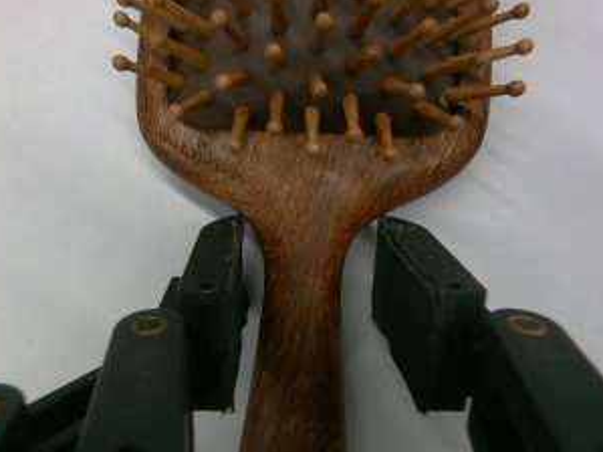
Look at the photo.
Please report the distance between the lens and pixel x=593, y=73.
~12.1 centimeters.
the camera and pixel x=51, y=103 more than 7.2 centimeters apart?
Yes.
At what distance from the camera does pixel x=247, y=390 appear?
~9.3 centimeters.
